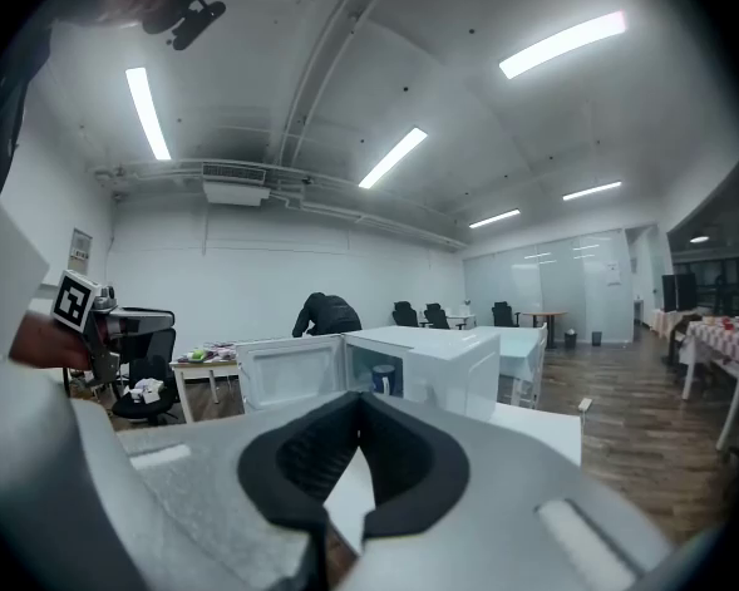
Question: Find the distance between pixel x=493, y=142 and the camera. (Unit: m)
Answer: 2.51

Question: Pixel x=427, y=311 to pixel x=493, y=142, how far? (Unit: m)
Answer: 3.53

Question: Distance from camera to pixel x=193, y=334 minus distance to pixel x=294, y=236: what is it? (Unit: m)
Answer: -0.98

